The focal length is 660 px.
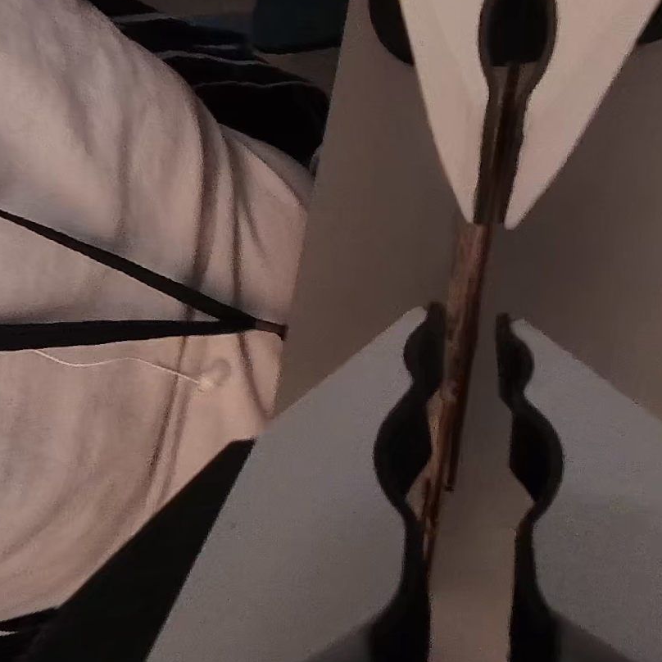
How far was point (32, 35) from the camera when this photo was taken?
366 millimetres

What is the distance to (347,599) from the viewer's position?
2.85 inches

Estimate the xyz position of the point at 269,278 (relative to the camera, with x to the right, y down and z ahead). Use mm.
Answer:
(-33, -33, 444)

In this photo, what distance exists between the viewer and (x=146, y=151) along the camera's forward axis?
393 mm

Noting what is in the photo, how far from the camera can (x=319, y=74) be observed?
136.2 cm

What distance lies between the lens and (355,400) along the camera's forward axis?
0.105 m

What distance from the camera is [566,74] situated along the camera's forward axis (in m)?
0.130

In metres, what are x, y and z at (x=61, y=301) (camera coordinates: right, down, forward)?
(-0.125, -0.014, 0.365)

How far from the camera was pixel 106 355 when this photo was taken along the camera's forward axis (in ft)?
1.235

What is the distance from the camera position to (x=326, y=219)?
1.205 feet

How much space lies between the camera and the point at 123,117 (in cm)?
38.8
